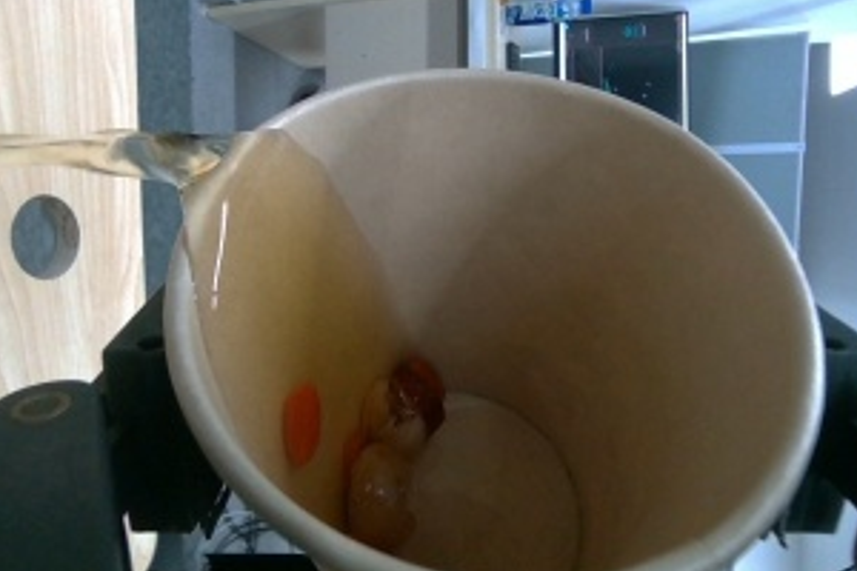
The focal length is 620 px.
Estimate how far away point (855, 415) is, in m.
0.072
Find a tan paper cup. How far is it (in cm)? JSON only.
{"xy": [587, 278], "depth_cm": 11.2}
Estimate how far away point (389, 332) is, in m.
0.133
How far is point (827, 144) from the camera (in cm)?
253.4
